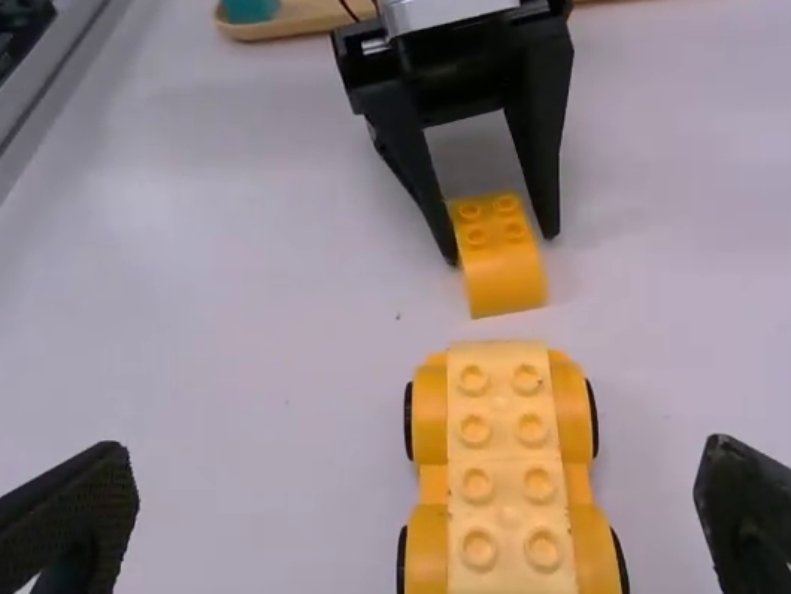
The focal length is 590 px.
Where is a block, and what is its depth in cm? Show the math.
Location: (505, 279)
Edges: (459, 261), (537, 246)
Span in the image = sqrt((537 - 459)^2 + (261 - 246)^2) = 79 px
True span ≈ 3.2 cm
Depth = focal length * true span / span in the image = 590 * 3.2 / 79 = 23.9 cm
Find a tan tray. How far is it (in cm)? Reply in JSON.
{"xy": [309, 11], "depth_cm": 43.7}
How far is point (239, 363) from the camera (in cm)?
23.9
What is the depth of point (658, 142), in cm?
30.0
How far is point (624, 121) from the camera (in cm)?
31.5
